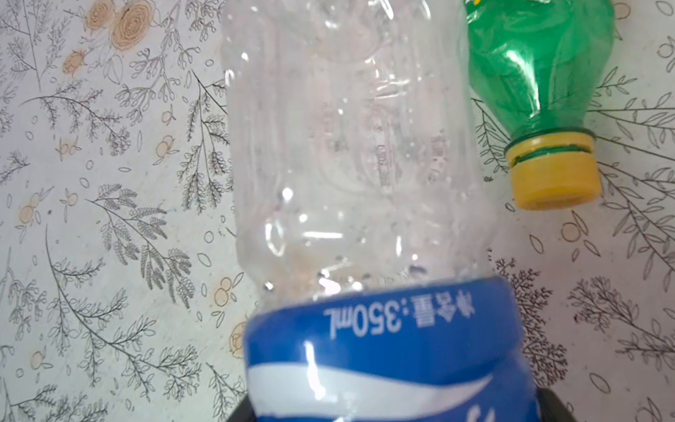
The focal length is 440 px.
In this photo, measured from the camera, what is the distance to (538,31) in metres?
0.135

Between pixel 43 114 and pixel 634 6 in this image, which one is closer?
pixel 634 6

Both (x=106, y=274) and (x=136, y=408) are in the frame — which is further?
(x=106, y=274)

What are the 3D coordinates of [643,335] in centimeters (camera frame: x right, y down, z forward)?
(11.2, 4.3, 14.8)

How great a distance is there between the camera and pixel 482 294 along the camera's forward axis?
7.2 centimetres

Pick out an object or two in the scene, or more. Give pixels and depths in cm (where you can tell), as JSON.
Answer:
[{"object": "clear bottle", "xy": [352, 91]}, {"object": "crumpled green bottle", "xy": [529, 11], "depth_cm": 13.5}]

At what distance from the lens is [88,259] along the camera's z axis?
292mm

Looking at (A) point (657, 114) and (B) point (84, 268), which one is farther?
(B) point (84, 268)

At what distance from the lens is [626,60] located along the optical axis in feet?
0.549

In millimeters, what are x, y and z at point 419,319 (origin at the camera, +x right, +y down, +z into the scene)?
(13, 16, 69)

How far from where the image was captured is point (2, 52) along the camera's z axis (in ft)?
1.309

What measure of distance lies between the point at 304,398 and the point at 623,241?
0.144 m

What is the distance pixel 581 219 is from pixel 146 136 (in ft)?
0.839

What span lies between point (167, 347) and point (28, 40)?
0.287m

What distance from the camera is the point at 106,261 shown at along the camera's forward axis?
28.4cm

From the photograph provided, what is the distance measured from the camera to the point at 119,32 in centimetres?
33.3

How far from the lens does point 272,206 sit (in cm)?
9.0

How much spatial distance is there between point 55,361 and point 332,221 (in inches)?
10.49
